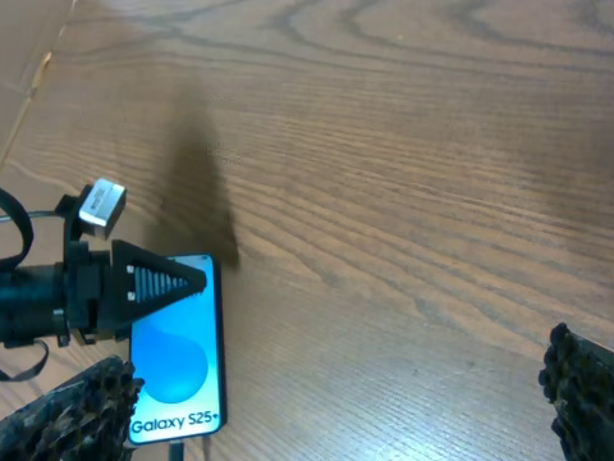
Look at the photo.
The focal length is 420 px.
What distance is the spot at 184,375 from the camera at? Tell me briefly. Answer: Around 34.9 centimetres.
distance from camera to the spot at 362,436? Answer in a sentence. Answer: It's roughly 29.1 centimetres from the lens.
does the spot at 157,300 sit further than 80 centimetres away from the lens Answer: Nope.
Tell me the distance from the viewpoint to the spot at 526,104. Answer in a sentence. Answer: I'd say 29.1 centimetres.
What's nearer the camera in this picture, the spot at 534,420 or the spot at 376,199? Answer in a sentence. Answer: The spot at 534,420 is nearer.
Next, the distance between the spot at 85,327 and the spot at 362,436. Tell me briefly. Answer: Around 20.8 centimetres.
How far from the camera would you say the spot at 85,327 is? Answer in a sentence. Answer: I'd estimate 29.3 centimetres.
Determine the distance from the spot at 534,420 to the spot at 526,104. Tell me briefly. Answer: Around 21.1 centimetres.
